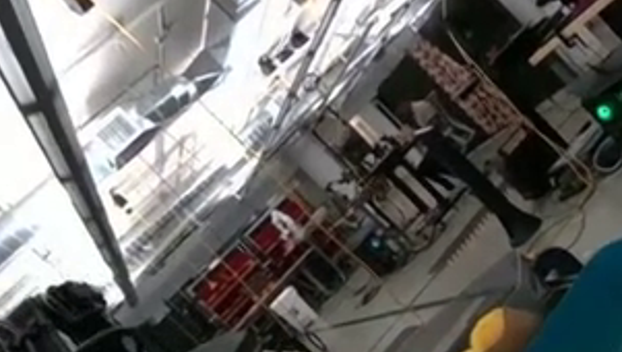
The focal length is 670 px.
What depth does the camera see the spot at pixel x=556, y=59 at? 144.9 inches
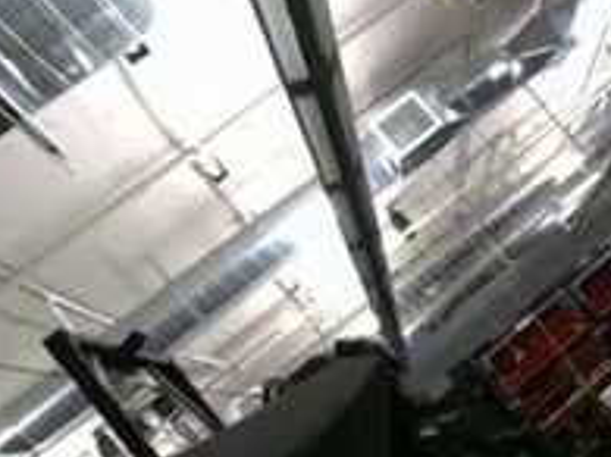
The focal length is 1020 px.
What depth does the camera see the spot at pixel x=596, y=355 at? 187.7 inches
